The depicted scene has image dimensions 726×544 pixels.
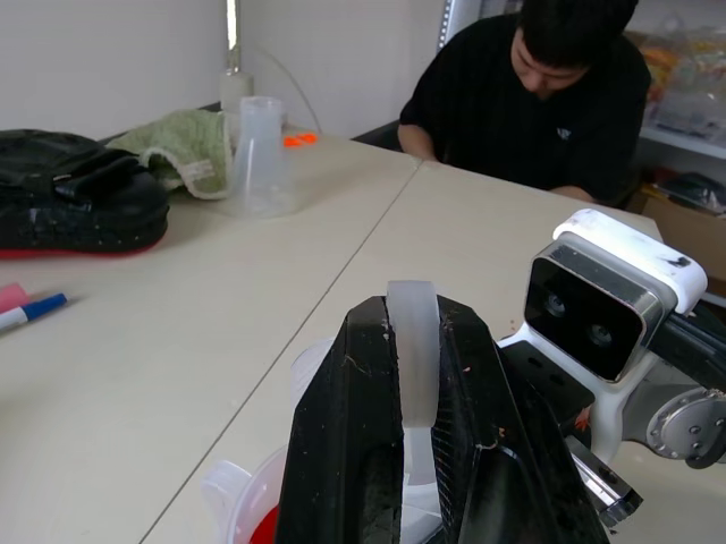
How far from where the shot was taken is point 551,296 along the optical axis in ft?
0.508

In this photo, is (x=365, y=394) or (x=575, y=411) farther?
(x=575, y=411)

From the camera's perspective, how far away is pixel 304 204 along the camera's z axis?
1.934 feet

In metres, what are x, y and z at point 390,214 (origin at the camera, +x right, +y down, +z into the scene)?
(0.035, -0.084, 0.605)

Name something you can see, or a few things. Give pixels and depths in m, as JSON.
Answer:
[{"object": "seated person", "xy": [533, 96], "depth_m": 0.906}]

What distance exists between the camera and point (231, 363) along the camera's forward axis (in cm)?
35.4

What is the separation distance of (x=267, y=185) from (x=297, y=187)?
0.088 metres

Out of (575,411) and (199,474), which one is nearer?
(575,411)

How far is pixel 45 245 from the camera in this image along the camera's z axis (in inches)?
15.86

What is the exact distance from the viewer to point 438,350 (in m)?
0.082

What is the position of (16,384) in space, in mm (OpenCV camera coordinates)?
(-244, 76, 307)

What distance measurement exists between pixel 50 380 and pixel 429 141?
0.929m

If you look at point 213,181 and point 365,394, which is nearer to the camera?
point 365,394

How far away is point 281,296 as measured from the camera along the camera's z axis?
429 millimetres

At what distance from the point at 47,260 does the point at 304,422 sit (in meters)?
0.462

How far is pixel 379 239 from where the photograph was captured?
21.52 inches

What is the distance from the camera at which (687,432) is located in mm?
225

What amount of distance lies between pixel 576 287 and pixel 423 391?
0.087m
